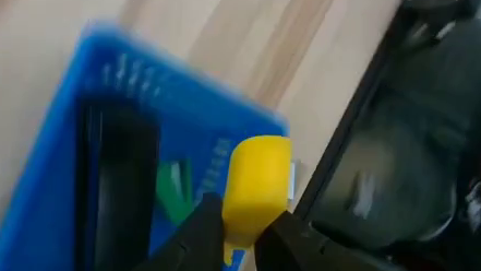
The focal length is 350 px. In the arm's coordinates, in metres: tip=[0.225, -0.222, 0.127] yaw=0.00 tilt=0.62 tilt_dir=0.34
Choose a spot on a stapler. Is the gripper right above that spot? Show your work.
Stapler: pixel (113, 205)
Going straight down, the gripper lands at: (142, 168)
Offset right in the image: about -0.014 m
Offset up in the image: about -0.016 m
Image right, in the arm's axes = (cos(yaw), sin(yaw)) = (cos(0.00), sin(0.00)) = (1.000, 0.000)
Image up, in the arm's axes = (-sin(yaw), cos(yaw)) = (0.000, 1.000)
Move = offset right * image right + offset up * image up = -0.014 * (1.000, 0.000) + (-0.016) * (0.000, 1.000) = (-0.014, -0.016) m
Target = tip + move = (0.225, -0.222) + (-0.014, -0.016) = (0.211, -0.238) m
Distance to move = sqrt((-0.014)^2 + (-0.016)^2) = 0.021 m
Lined up (within 0.02 m)? 0.021 >= 0.02, so no
